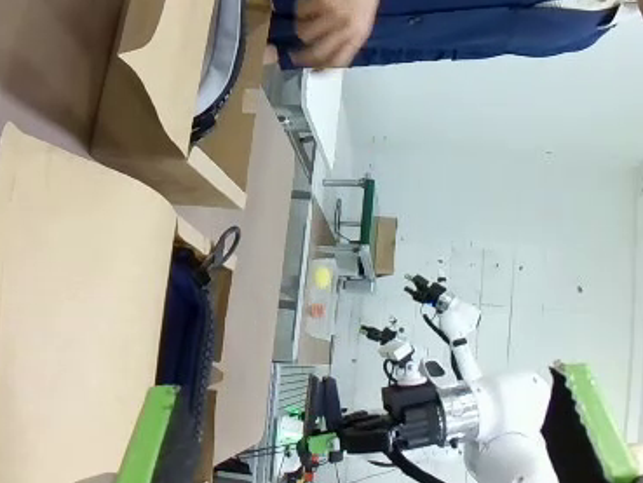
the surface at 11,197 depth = 28 centimeters
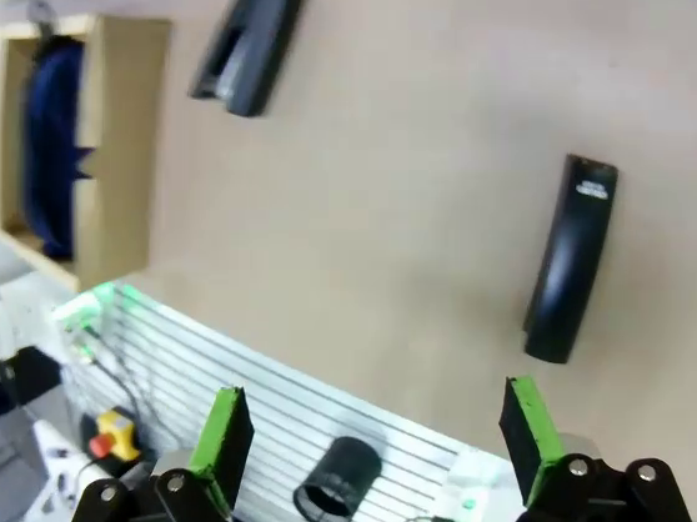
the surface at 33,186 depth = 35 centimeters
